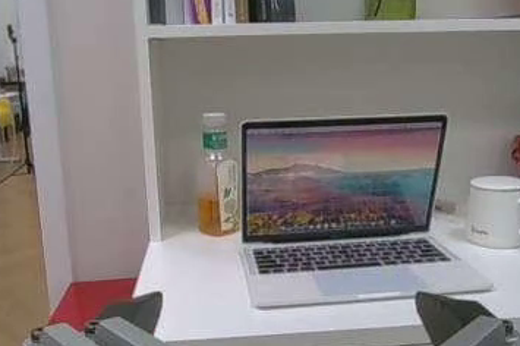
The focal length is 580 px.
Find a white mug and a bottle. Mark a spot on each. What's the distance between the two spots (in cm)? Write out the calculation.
White mug: at (501, 211), depth ≈ 85.5 cm
Bottle: at (218, 178), depth ≈ 93.6 cm
Difference in the image plane ≈ 42.8 cm
Depth difference = 93.6 − 85.5 = 8.1 cm
Distance = √(difference in the image plane² + depth difference²) = √(42.8² + 8.1²) = 43.6 cm
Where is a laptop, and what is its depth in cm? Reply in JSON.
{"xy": [339, 192], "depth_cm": 86.0}
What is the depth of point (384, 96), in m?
1.17
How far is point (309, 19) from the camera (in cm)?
111.9
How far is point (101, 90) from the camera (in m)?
1.12
